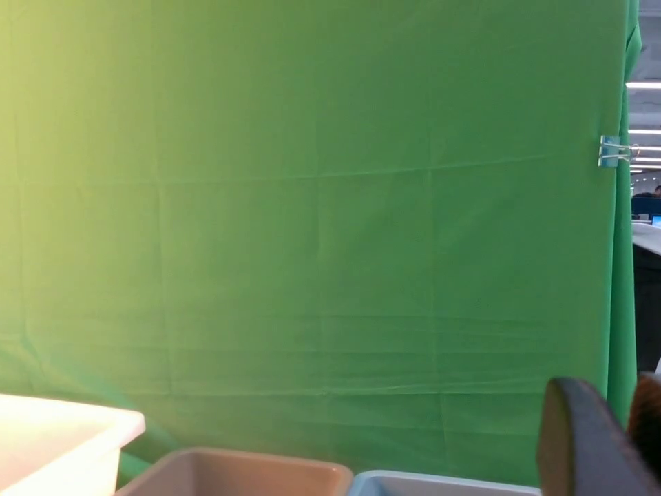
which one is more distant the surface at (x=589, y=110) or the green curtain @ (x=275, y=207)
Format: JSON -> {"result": "green curtain @ (x=275, y=207)"}
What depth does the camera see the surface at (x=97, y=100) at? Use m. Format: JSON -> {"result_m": 0.74}
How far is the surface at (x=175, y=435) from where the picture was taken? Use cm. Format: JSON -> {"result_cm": 78}
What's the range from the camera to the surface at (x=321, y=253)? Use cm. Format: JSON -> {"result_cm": 70}
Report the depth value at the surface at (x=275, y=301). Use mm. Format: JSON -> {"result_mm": 721}
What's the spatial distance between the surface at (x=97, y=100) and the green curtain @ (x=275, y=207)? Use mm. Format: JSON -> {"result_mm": 236}
